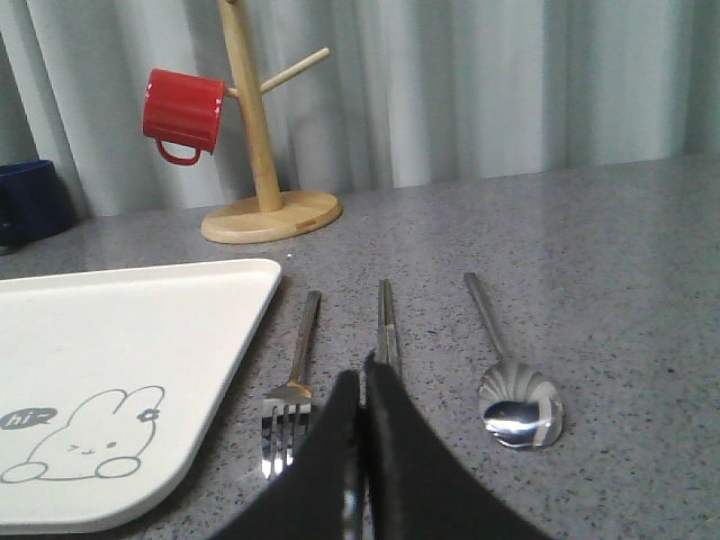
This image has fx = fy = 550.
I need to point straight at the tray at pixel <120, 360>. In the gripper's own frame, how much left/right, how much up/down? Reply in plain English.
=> To line the gripper up with the tray at pixel <120, 360> in its own frame, it should move 15 cm to the left and 11 cm down.
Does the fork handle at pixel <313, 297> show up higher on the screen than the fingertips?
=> Yes.
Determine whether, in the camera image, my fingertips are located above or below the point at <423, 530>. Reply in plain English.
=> The fingertips appear above the point at <423, 530> in the camera image.
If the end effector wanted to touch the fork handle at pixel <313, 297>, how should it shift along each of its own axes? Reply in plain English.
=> The TCP reaches the fork handle at pixel <313, 297> after a tool-frame translation of 4 cm to the left, 10 cm down and 27 cm forward.
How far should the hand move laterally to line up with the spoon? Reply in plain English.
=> The sideways correction needed to align the end effector with the spoon is 7 cm to the right.
